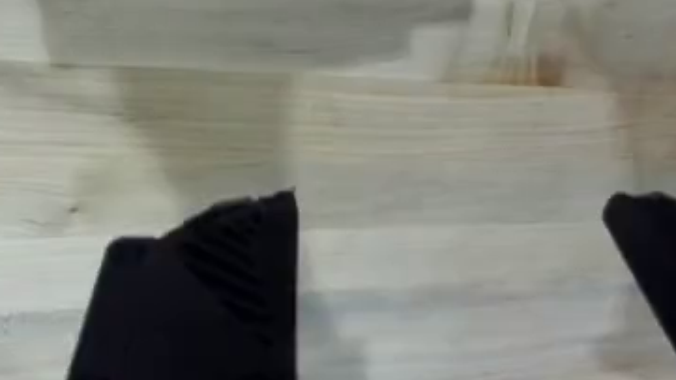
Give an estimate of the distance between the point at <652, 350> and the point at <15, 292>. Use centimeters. Roughly 47.2cm in a straight line.
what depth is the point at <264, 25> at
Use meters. The depth is 0.303m.
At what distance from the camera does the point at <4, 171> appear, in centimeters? Estimated at 30.1cm.
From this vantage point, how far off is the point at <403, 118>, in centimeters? Looks like 35.6cm.
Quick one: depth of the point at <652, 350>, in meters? Estimated at 0.560m.
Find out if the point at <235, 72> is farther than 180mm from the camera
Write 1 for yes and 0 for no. 1
